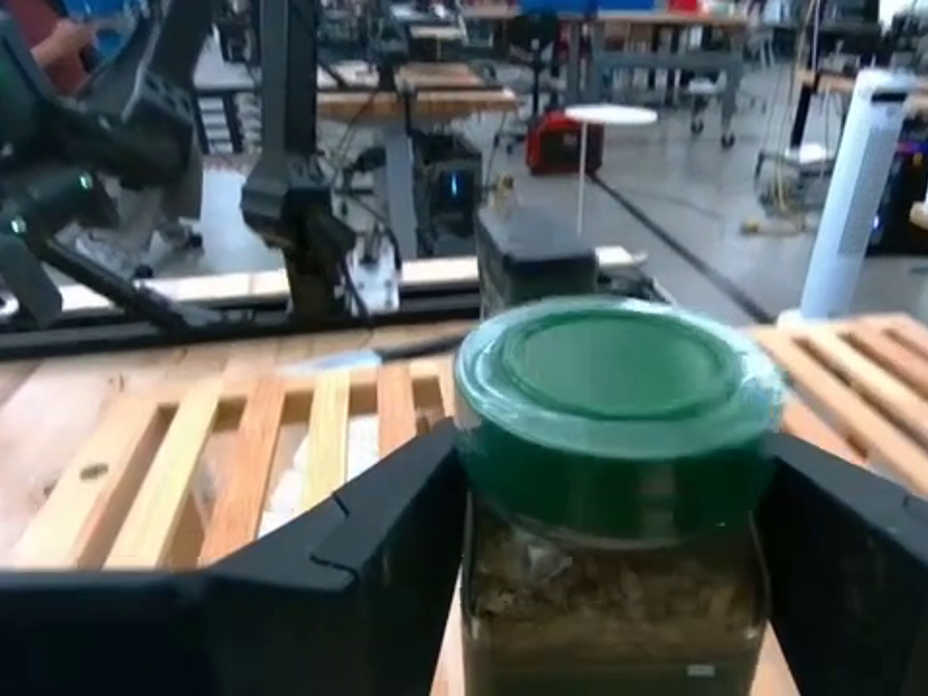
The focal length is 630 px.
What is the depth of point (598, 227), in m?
3.604
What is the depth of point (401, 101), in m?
1.984
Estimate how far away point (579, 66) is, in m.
4.024
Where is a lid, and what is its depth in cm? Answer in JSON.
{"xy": [621, 395], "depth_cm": 8.4}
